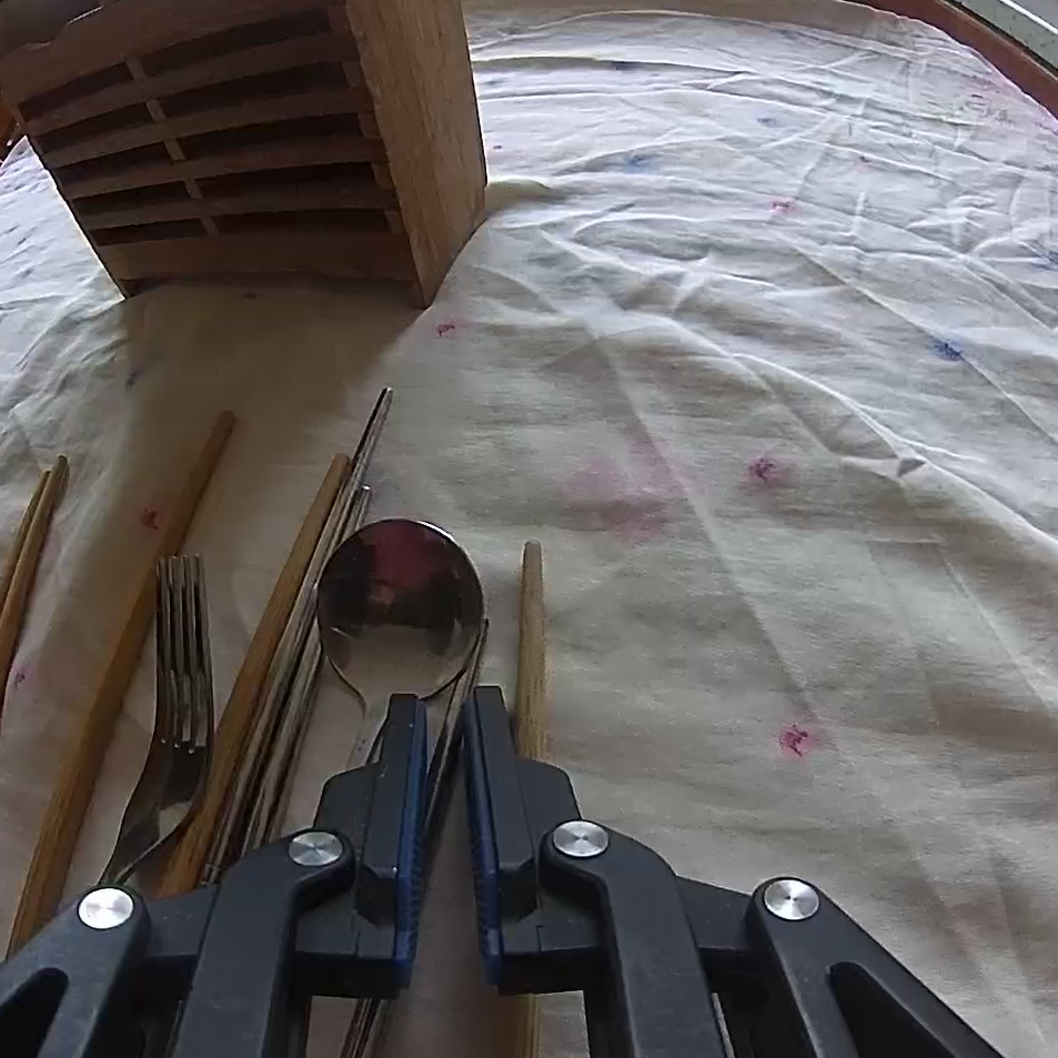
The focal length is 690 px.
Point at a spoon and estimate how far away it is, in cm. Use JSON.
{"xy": [400, 596], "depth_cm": 13.4}
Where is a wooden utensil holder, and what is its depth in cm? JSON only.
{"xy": [251, 94], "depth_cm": 15.2}
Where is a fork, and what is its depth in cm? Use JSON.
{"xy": [159, 806], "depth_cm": 12.5}
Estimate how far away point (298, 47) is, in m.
0.135
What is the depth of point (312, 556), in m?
0.153
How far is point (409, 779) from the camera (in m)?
0.095
